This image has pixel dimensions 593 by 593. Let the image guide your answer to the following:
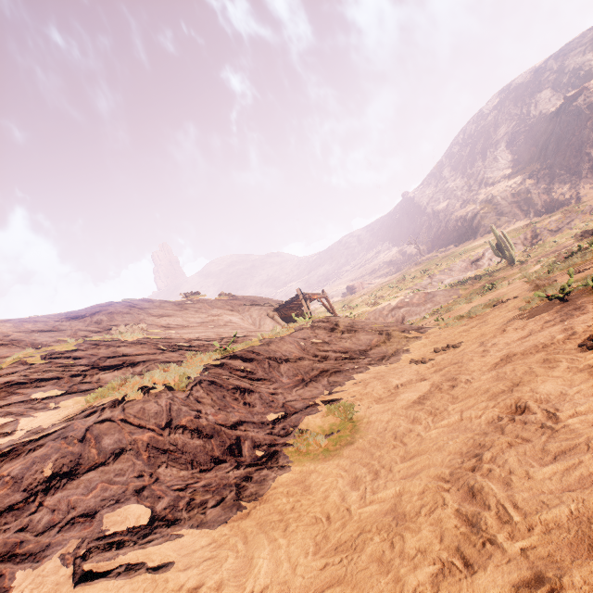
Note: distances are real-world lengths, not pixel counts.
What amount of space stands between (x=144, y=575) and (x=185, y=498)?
3.18 ft

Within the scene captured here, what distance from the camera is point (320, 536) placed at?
8.93 feet

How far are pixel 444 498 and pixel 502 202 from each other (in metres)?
67.8

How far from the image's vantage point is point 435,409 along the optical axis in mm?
4340

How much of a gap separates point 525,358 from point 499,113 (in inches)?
4004

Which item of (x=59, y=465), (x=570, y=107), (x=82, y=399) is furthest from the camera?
(x=570, y=107)

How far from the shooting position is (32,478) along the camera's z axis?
3.61 m

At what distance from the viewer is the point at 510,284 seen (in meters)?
15.9

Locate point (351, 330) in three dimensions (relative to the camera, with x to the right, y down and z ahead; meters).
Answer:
(1.99, 1.22, 10.70)

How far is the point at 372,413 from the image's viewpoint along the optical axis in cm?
502

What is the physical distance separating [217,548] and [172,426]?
2.06 metres

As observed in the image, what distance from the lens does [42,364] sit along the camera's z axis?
757cm

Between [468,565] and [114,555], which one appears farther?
[114,555]

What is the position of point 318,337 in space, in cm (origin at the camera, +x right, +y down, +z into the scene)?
(72, 136, 978)

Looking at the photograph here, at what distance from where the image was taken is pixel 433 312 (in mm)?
21047

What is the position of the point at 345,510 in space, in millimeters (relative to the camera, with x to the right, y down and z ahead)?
(482, 2117, 2939)

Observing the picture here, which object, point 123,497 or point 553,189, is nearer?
point 123,497

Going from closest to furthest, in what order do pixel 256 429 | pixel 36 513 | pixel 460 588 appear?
pixel 460 588 < pixel 36 513 < pixel 256 429

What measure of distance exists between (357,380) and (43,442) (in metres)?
5.60

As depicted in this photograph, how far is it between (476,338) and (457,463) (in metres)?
5.70

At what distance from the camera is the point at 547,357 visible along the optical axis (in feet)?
13.8

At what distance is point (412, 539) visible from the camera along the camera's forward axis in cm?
218
